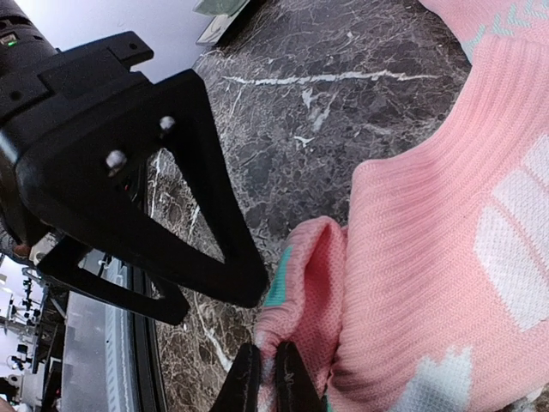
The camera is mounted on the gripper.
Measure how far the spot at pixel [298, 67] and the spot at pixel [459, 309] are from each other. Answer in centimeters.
19.1 centimeters
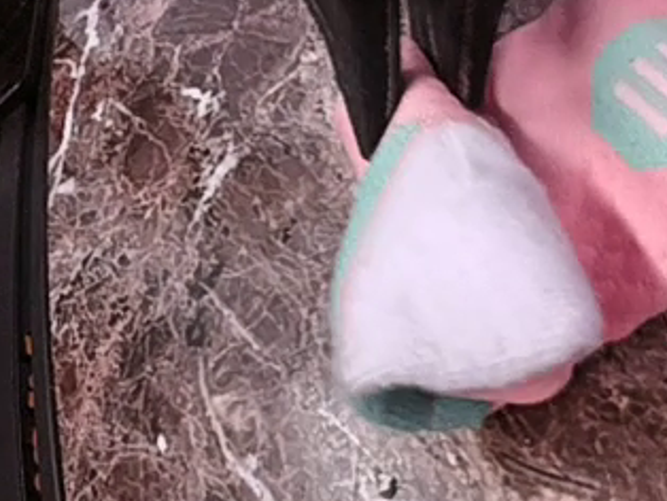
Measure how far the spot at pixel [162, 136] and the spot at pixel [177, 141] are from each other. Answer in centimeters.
1.1 centimeters
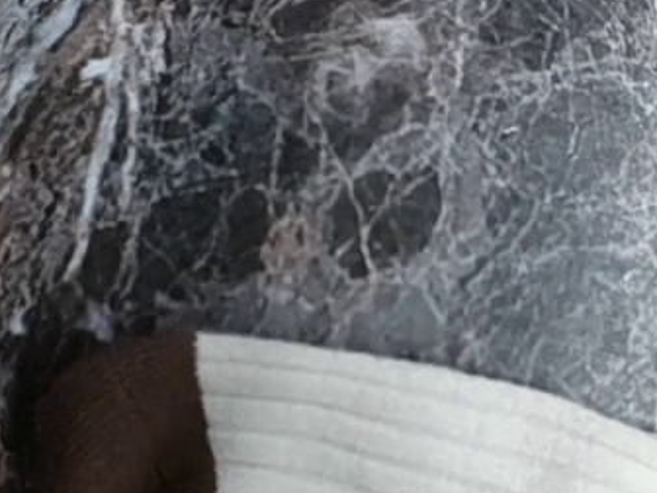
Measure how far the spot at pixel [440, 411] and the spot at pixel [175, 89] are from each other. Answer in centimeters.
6.4 centimeters
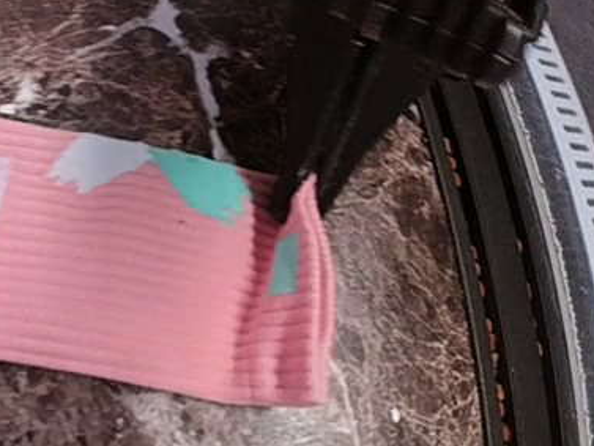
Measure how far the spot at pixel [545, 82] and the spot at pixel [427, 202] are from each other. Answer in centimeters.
13.0 centimeters
